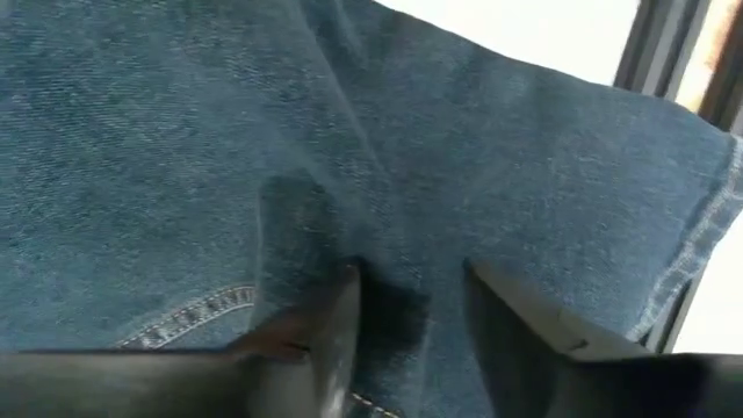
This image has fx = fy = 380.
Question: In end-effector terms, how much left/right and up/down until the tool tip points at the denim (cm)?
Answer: 4.4 cm left, then 3.8 cm up

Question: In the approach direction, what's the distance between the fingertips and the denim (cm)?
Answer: 0.6 cm

